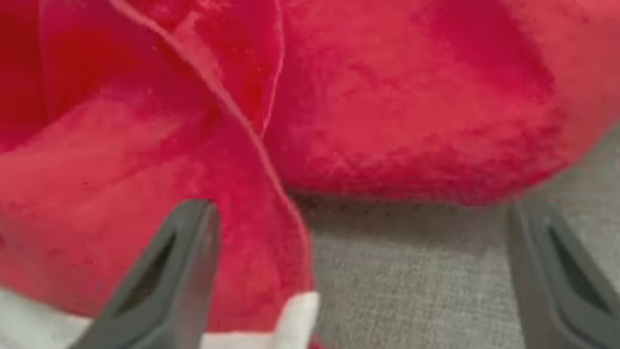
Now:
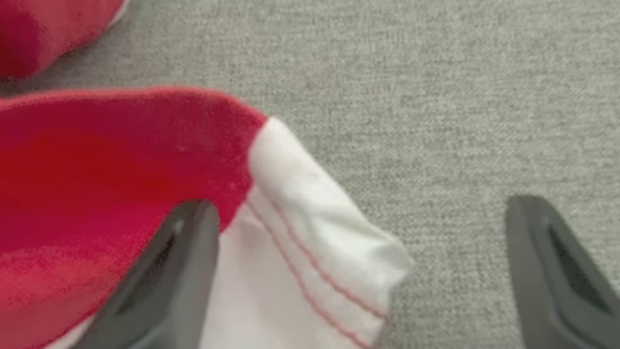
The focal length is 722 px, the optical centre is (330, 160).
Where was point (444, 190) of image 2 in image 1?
out of view
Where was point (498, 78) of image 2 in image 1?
out of view
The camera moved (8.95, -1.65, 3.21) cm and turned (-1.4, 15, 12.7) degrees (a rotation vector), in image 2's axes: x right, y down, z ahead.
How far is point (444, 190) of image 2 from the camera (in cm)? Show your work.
In image 1: out of view, so can't triangulate
Estimated depth ≈ 14.9 cm
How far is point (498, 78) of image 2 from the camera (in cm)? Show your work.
In image 1: out of view, so can't triangulate
Estimated depth ≈ 16.6 cm
